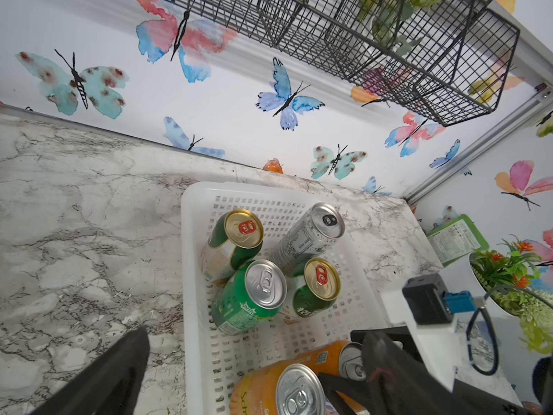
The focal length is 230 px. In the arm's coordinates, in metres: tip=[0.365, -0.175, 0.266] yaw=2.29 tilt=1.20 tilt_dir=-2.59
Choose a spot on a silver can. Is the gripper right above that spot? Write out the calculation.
Silver can: at (317, 229)
Going straight down, the gripper lands at: (187, 383)
Gap right in the picture ≈ 0.128 m
Gap up in the picture ≈ 0.152 m
Picture right, in the arm's axes = (cos(yaw), sin(yaw)) = (cos(2.29), sin(2.29)) = (-0.659, 0.752)
Picture up, in the arm's axes = (-sin(yaw), cos(yaw)) = (-0.752, -0.659)
Move = gap right × picture right + gap up × picture up = 0.128 × (-0.659, 0.752) + 0.152 × (-0.752, -0.659) = (-0.199, -0.004) m
Goal = tip + move = (0.365, -0.175) + (-0.199, -0.004) = (0.166, -0.179) m
Length of the move = √((-0.199)² + (-0.004)²) = 0.199 m
Lined up (within 0.02 m)? 0.199 ≥ 0.02, so no
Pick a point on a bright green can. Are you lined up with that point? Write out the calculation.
Bright green can: at (250, 298)
Going straight down, the gripper lands at: (187, 383)
Gap right in the picture ≈ 0.051 m
Gap up in the picture ≈ 0.070 m
Picture right, in the arm's axes = (cos(yaw), sin(yaw)) = (cos(2.29), sin(2.29)) = (-0.659, 0.752)
Picture up, in the arm's axes = (-sin(yaw), cos(yaw)) = (-0.752, -0.659)
Move = gap right × picture right + gap up × picture up = 0.051 × (-0.659, 0.752) + 0.070 × (-0.752, -0.659) = (-0.086, -0.008) m
Goal = tip + move = (0.365, -0.175) + (-0.086, -0.008) = (0.279, -0.183) m
Length of the move = √((-0.086)² + (-0.008)²) = 0.086 m
Lined up (within 0.02 m)? 0.086 ≥ 0.02, so no
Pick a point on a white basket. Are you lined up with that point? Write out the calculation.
White basket: at (220, 356)
Going straight down, the gripper lands at: (187, 383)
Gap right in the picture ≈ 0.056 m
Gap up in the picture ≈ 0.038 m
Picture right, in the arm's axes = (cos(yaw), sin(yaw)) = (cos(2.29), sin(2.29)) = (-0.659, 0.752)
Picture up, in the arm's axes = (-sin(yaw), cos(yaw)) = (-0.752, -0.659)
Move = gap right × picture right + gap up × picture up = 0.056 × (-0.659, 0.752) + 0.038 × (-0.752, -0.659) = (-0.065, 0.017) m
Goal = tip + move = (0.365, -0.175) + (-0.065, 0.017) = (0.300, -0.158) m
Length of the move = √((-0.065)² + 0.017²) = 0.067 m
Lined up (within 0.02 m)? 0.067 ≥ 0.02, so no
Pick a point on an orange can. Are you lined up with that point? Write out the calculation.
Orange can: at (280, 389)
Going straight down, the gripper lands at: (187, 383)
Gap right in the picture ≈ 0.084 m
Gap up in the picture ≈ -0.003 m
Picture right, in the arm's axes = (cos(yaw), sin(yaw)) = (cos(2.29), sin(2.29)) = (-0.659, 0.752)
Picture up, in the arm's axes = (-sin(yaw), cos(yaw)) = (-0.752, -0.659)
Move = gap right × picture right + gap up × picture up = 0.084 × (-0.659, 0.752) + (-0.003) × (-0.752, -0.659) = (-0.053, 0.065) m
Goal = tip + move = (0.365, -0.175) + (-0.053, 0.065) = (0.312, -0.110) m
Length of the move = √((-0.053)² + 0.065²) = 0.084 m
Lined up (within 0.02 m)? 0.084 ≥ 0.02, so no
